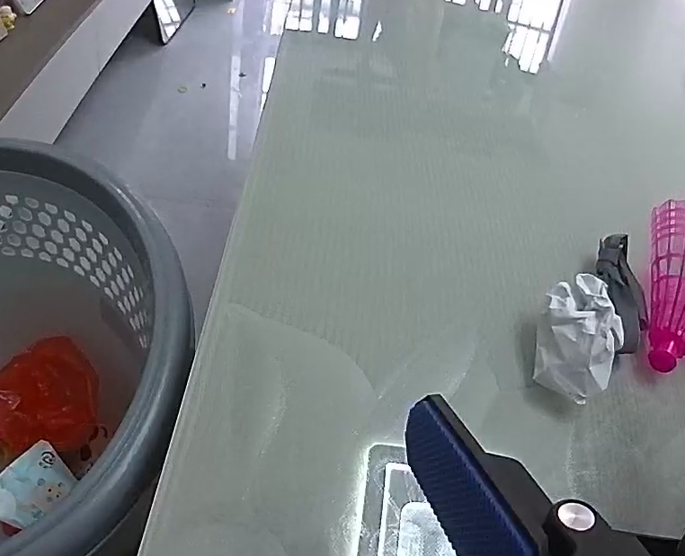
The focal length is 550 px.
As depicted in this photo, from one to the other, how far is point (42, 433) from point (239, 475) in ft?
0.828

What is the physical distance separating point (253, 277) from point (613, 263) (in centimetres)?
16.4

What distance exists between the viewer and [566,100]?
0.368 metres

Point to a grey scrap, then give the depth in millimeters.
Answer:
[622, 278], 230 millimeters

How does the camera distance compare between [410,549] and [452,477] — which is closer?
[452,477]

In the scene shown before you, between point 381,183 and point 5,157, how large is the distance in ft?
0.670

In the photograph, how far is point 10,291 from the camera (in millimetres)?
325

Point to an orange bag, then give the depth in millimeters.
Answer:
(47,395), 338 millimeters

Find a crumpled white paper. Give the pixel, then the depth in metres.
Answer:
(577, 337), 0.191 metres

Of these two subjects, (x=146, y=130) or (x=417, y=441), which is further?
(x=146, y=130)

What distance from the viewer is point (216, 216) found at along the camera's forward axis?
1260 millimetres

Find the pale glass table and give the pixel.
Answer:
(420, 184)

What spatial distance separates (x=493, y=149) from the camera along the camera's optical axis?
0.990 ft

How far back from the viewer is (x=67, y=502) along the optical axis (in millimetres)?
158

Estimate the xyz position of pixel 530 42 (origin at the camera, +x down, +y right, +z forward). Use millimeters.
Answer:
(-196, 175, 432)

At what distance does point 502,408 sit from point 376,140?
0.155m

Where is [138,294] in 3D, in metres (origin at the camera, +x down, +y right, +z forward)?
(0.009, -0.102, 0.265)

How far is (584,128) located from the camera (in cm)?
34.6

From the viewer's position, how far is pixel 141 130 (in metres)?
1.411

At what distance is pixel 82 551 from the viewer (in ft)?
0.516

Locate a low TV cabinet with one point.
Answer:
(60, 40)

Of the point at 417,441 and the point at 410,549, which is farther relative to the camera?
the point at 410,549
